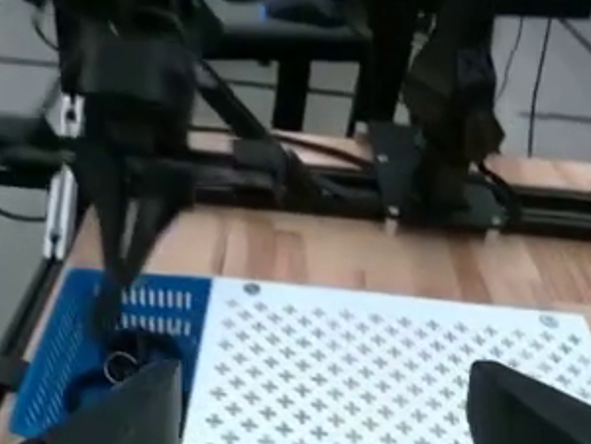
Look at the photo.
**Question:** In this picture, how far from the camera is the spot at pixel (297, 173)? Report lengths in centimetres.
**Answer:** 65.5 centimetres

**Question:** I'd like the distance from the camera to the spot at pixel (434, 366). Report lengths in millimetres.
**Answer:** 327 millimetres

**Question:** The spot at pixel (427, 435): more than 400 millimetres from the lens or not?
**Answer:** no

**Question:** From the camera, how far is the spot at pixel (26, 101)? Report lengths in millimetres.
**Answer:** 2685 millimetres

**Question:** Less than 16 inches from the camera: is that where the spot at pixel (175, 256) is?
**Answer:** no

